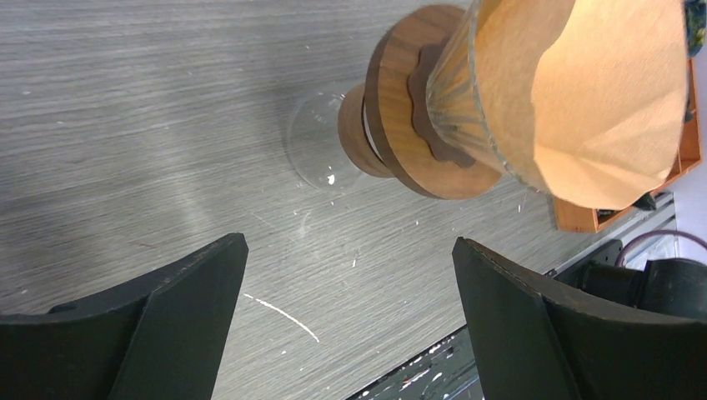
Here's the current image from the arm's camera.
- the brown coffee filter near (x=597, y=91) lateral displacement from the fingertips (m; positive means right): +0.100
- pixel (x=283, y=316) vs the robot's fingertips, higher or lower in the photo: lower
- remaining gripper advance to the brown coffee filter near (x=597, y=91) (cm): 4.4
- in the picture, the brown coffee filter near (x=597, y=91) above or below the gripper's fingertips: above
